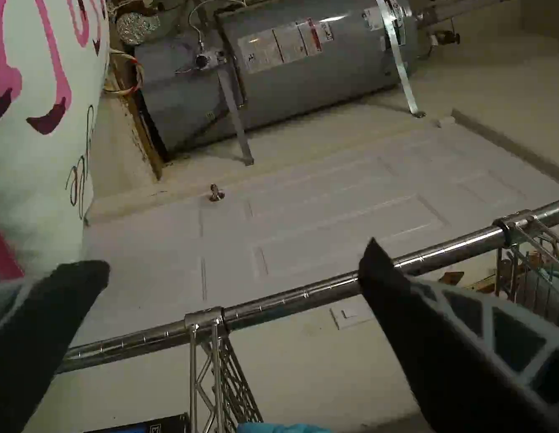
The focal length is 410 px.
How far into the scene is the spot at pixel x=515, y=116, counting from the camera in m?
Answer:
approx. 1.72 metres
Give the depth of the spot at pixel x=500, y=96 relative to the camera. Answer in m.
Answer:
approx. 1.92 metres
camera to the spot at pixel x=206, y=129 distance pls
Answer in m.
Answer:
approx. 2.03 metres
Please tell me the depth of the spot at pixel x=169, y=429 as seen from the camera. Answer in m.
Answer:
approx. 0.38 metres
